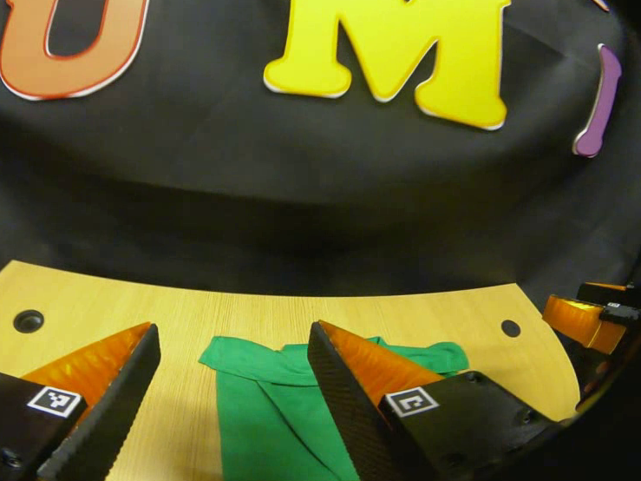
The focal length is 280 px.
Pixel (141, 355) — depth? 0.099 metres
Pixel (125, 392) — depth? 0.073 metres
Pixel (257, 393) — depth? 0.322 metres
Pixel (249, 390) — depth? 0.323 metres
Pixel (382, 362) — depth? 0.117 metres
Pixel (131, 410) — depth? 0.075 metres
